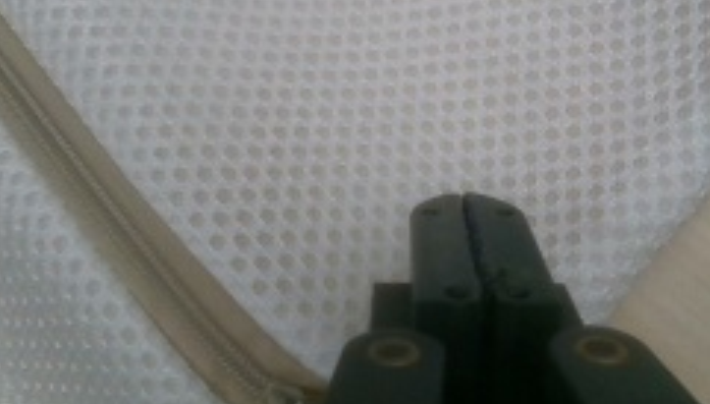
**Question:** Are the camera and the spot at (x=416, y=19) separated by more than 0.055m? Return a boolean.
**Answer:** True

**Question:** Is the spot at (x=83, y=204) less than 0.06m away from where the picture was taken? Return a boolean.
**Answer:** False

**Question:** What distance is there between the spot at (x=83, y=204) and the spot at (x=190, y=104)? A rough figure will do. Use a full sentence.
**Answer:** Taking depth into account, the spot at (x=83, y=204) and the spot at (x=190, y=104) are 0.03m apart.

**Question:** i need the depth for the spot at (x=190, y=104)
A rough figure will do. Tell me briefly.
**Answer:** The depth of the spot at (x=190, y=104) is 0.13m.

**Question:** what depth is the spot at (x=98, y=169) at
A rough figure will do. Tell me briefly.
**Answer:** The depth of the spot at (x=98, y=169) is 0.13m.

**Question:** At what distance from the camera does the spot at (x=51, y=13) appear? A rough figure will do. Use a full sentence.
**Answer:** The z-distance from the camera to the spot at (x=51, y=13) is 0.15m.

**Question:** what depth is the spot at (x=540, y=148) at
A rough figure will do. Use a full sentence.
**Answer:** From where the picture was taken, the spot at (x=540, y=148) is about 0.11m away.

